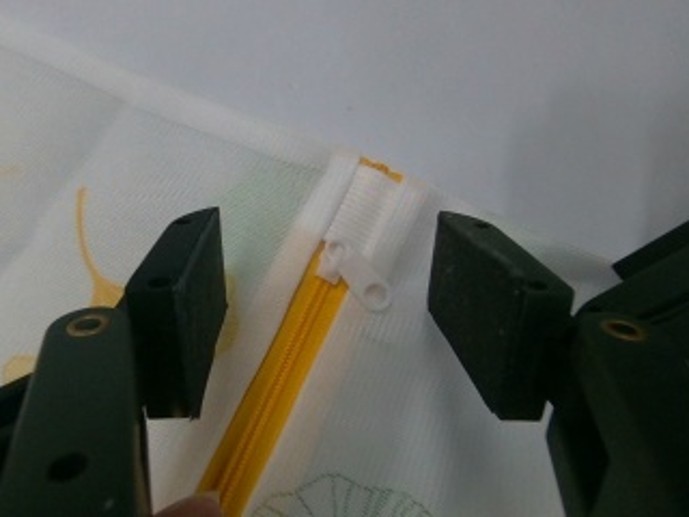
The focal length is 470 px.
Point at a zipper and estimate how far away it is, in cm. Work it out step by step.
Pixel: (244, 449)
Opposite edges: (214, 490), (355, 254)
Span in pixels = sqrt((355 - 214)^2 + (490 - 254)^2) = 275 px
Real span: about 6.4 cm
Distance = focal length * real span / span in pixels = 470 * 6.4 / 275 = 10.9 cm
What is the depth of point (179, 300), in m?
0.07
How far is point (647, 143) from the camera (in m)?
0.15
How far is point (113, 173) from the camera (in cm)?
12.9
